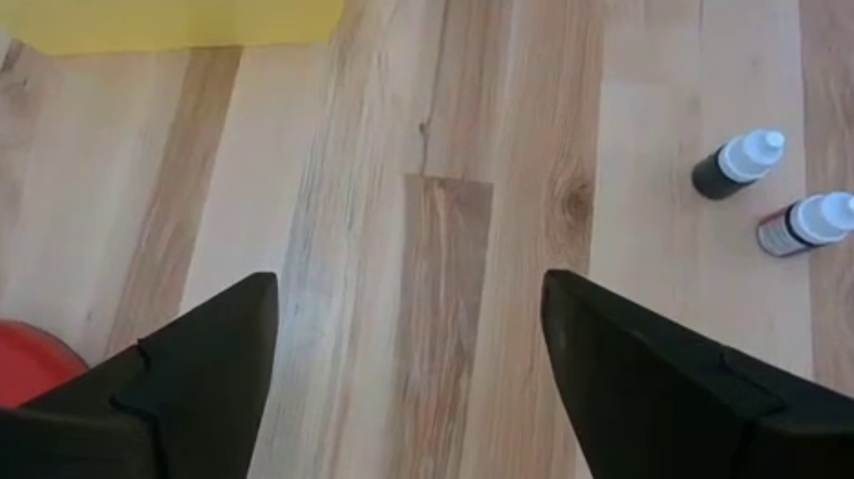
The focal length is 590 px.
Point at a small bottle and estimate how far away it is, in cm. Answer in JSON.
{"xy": [821, 218], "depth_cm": 21.0}
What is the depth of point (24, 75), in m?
0.310
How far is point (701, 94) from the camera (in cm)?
26.7
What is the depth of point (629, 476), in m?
0.078
